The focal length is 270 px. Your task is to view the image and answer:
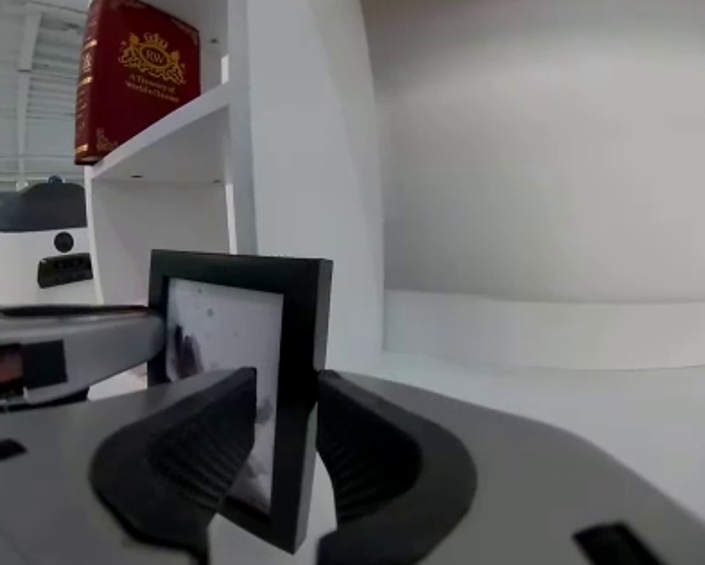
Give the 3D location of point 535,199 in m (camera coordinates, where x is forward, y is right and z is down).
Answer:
(0.305, 0.228, -0.092)

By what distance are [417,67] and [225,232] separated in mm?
393

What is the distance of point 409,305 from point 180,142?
0.305 metres

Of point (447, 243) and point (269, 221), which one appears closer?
point (269, 221)

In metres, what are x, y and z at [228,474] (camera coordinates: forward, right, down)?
(0.091, -0.044, 0.078)

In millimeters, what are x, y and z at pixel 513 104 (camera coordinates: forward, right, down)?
(283, 212, -209)

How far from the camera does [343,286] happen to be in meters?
0.229

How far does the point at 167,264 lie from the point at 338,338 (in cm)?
14.3

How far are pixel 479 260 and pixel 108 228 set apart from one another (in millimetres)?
469

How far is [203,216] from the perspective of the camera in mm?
369

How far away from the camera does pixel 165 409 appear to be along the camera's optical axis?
0.067 m

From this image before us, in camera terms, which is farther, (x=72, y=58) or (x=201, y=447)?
(x=72, y=58)

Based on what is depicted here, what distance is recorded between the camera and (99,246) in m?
0.229

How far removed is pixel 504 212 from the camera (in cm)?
32.4

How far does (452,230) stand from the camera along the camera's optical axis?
1.164 ft

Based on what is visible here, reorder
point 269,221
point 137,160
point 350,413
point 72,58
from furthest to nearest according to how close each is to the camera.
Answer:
point 72,58, point 137,160, point 269,221, point 350,413

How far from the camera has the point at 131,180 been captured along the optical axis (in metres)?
0.248

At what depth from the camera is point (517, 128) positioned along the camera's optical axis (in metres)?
0.290

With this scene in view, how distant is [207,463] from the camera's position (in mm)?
76

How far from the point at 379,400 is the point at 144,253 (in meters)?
0.346

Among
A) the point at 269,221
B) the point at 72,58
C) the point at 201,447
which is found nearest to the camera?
the point at 201,447

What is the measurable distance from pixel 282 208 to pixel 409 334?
0.863 ft
